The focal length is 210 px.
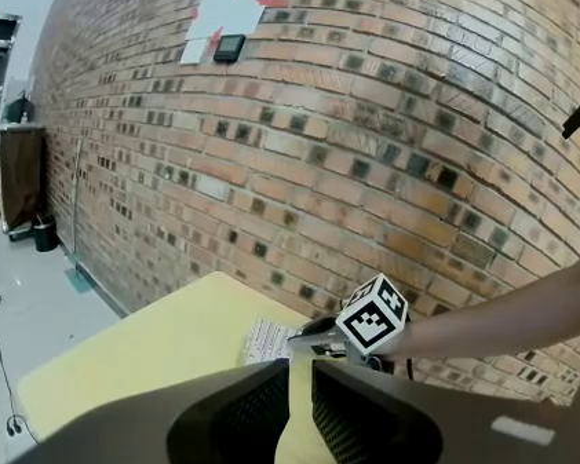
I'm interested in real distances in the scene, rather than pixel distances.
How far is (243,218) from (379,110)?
1.492 ft

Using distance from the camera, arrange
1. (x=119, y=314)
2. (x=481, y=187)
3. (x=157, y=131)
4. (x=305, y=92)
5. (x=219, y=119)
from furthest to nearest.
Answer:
(x=119, y=314) > (x=157, y=131) > (x=219, y=119) > (x=305, y=92) > (x=481, y=187)

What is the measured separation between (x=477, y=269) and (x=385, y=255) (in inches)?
9.69

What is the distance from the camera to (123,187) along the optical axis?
2.654ft

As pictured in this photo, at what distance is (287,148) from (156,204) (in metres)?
0.56

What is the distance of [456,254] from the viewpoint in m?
0.42

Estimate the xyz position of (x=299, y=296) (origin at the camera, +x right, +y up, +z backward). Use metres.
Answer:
(0.028, -0.191, -0.591)

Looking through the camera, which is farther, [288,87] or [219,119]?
[219,119]

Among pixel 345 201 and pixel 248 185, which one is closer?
pixel 345 201

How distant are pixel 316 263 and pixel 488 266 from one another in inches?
17.94

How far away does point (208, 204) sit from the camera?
2.124 ft

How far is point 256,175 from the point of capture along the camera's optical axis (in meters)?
0.57

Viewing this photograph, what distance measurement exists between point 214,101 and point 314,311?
0.71m

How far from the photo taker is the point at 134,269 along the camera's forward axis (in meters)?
0.89

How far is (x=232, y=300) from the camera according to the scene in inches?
21.90

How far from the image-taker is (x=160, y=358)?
1.033 feet

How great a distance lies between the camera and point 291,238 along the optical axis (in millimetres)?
569

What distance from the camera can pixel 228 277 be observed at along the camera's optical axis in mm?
657

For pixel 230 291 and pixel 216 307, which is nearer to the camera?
pixel 216 307

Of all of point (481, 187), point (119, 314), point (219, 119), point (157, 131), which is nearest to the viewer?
point (481, 187)

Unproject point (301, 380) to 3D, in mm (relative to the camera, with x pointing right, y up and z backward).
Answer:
(22, -323, -381)

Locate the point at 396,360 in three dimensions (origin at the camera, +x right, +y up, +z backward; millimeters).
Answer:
(165, -194, -259)

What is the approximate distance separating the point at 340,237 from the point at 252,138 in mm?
359
